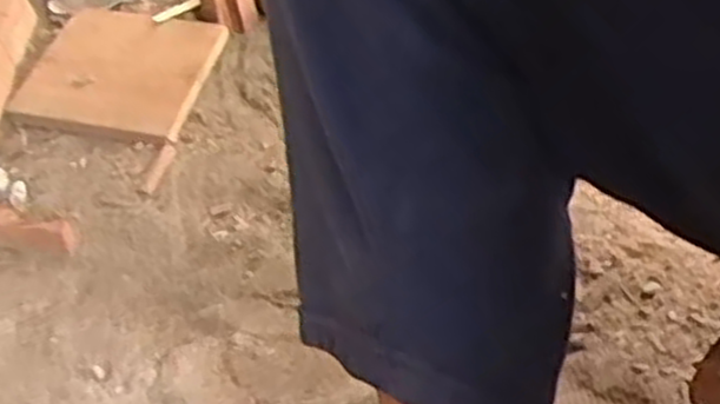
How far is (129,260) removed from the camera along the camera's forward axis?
0.640 m

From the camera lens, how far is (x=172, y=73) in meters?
0.751

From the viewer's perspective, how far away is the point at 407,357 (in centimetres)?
37.9

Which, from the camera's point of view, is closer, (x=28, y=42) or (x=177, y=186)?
(x=177, y=186)

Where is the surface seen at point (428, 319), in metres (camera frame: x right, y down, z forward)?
(0.028, 0.048, 0.376)

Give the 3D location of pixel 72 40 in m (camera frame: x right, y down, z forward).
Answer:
(-0.237, -0.133, 0.775)

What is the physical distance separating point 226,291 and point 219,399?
0.257ft

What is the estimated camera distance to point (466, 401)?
37.4 cm

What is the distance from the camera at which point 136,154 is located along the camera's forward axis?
27.49 inches

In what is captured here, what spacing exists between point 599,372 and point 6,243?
15.90 inches

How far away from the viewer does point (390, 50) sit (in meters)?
0.373

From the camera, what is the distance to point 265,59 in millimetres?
767

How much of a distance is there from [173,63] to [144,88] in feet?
0.108

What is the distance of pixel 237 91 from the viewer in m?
0.760

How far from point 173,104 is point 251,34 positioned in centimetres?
9.8

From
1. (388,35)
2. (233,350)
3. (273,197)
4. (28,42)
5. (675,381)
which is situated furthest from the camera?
(28,42)

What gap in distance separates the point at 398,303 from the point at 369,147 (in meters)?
0.065

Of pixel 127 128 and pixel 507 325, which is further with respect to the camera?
pixel 127 128

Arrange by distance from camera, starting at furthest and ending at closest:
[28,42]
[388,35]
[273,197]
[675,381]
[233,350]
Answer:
1. [28,42]
2. [273,197]
3. [233,350]
4. [675,381]
5. [388,35]

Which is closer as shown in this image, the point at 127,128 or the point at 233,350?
the point at 233,350

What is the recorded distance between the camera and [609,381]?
53.1 centimetres

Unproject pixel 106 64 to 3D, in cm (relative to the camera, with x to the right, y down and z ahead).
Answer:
(-20.4, -11.1, 75.6)

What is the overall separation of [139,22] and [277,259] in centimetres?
27.0
